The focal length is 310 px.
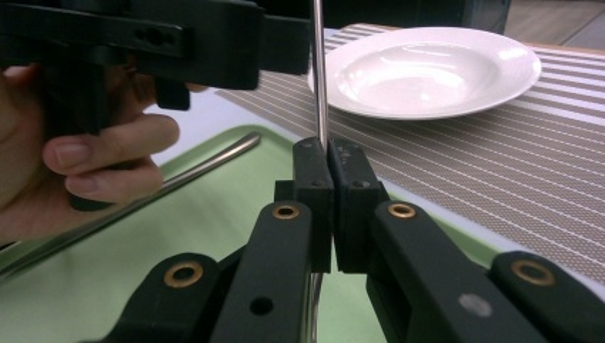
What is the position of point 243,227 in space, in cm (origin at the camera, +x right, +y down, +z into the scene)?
(-4.2, 4.0, 22.0)

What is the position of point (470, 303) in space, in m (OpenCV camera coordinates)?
(0.025, 0.020, 0.045)

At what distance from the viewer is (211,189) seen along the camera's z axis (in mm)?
260

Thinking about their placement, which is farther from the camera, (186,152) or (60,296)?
(186,152)

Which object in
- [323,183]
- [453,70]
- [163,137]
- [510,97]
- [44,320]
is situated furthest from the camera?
[453,70]

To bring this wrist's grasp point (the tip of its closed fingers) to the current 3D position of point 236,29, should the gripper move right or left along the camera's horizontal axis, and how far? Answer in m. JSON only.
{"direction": "left", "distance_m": 0.026}

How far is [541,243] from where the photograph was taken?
0.18m

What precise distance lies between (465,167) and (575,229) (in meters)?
0.07

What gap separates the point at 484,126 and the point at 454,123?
0.94 inches

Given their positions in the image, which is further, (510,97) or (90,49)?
(510,97)

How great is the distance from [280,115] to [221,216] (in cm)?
15.1

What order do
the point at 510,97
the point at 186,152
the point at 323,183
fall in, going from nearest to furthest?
the point at 323,183
the point at 510,97
the point at 186,152

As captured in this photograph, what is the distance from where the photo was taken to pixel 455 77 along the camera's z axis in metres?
0.32

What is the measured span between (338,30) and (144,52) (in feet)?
1.68

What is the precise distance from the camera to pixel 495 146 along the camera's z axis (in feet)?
0.81

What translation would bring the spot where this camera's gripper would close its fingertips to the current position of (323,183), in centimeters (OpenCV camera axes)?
(-0.4, -0.4, -4.2)

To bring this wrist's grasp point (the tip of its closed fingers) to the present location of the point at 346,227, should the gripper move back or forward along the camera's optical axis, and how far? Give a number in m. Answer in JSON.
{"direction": "back", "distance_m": 0.037}

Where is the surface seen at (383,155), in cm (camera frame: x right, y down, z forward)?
(6.8, -1.4, 26.1)

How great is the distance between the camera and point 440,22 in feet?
4.27

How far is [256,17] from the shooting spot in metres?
0.09

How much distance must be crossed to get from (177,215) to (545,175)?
27.1 cm

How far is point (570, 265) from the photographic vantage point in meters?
0.17

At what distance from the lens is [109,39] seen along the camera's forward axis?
8.5cm

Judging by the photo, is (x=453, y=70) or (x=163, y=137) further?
(x=453, y=70)

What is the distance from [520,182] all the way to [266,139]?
210 mm

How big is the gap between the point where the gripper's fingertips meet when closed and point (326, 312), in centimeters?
8.6

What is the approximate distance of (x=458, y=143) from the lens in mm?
257
